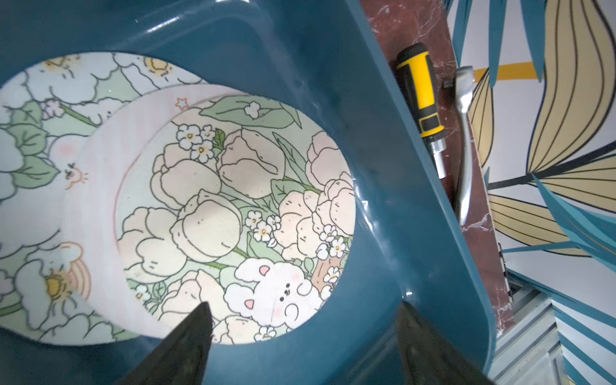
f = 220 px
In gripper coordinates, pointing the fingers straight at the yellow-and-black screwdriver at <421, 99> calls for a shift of 0.104 metres to the right and 0.068 metres up.
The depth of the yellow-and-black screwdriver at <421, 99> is 0.192 metres.
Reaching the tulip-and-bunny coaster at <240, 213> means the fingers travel 0.047 metres to the left, 0.001 metres up and 0.073 metres forward.
